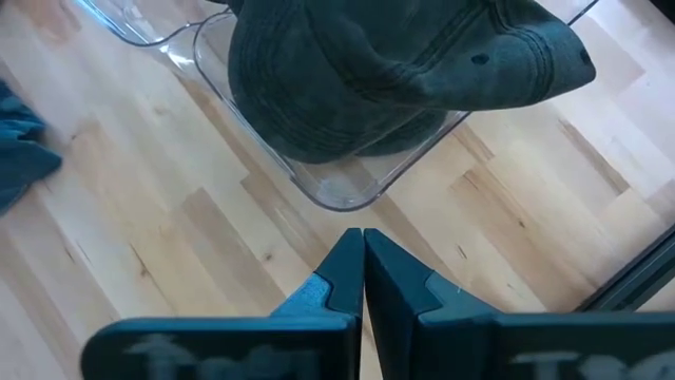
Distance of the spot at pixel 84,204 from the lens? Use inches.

About 13.2 inches.

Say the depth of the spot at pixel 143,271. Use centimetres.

About 32.3 centimetres.

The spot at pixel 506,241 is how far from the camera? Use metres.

About 0.311 metres.

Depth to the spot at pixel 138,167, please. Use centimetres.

About 33.6 centimetres.

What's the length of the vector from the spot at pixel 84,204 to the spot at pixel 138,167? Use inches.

About 2.5 inches.

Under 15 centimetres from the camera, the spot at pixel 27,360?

No.

